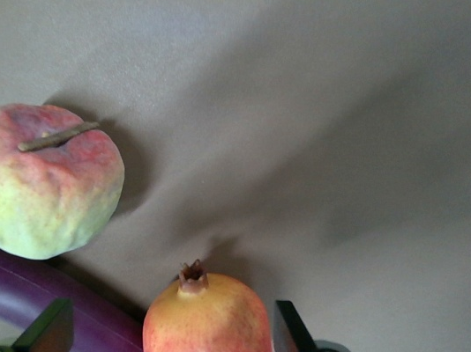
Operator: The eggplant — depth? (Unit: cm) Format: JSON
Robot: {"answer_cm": 19.4}
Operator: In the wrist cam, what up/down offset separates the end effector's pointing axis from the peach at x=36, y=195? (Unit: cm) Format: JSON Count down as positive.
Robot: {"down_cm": -5.7}
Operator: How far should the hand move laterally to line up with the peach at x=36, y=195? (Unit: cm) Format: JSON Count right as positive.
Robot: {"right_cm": -5.6}
